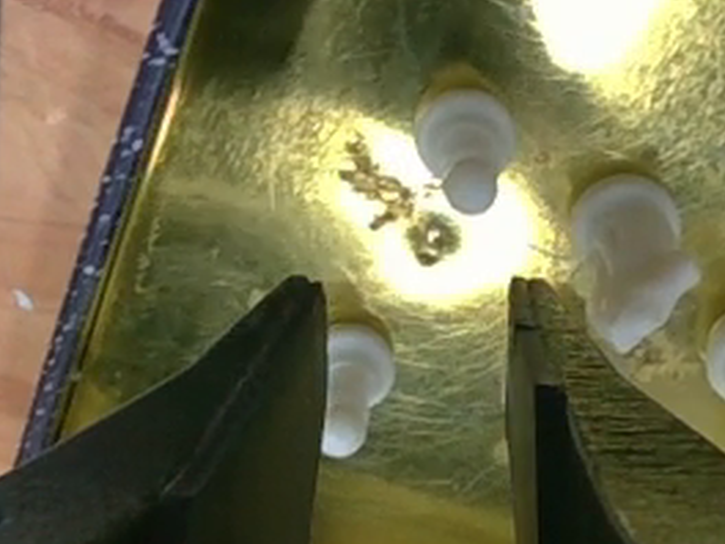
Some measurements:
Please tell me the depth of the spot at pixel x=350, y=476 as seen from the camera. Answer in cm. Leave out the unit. 22.1
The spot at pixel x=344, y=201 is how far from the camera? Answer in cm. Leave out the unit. 19.3
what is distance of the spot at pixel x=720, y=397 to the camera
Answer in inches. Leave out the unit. 8.3
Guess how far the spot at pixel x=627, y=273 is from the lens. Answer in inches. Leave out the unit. 6.9
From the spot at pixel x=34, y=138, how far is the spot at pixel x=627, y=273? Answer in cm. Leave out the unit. 9.7
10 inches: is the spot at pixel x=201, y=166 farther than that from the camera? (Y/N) N
